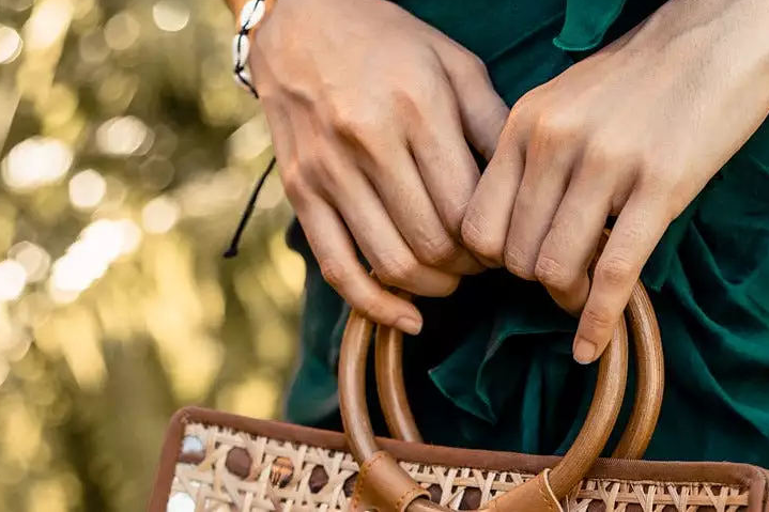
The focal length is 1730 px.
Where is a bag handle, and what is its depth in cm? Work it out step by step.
Position in the image: (640, 405)
Endpoints: (379, 386), (663, 379)
Size in pixels = sqrt((663 - 379)^2 + (386 - 379)^2) = 284 px
Real size ≈ 11.3 cm
Distance from the camera = focal length * real size / size in pixels = 1730 * 11.3 / 284 = 68.8 cm
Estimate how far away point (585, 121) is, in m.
0.664
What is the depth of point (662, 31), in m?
0.682
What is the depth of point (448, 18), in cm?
77.8
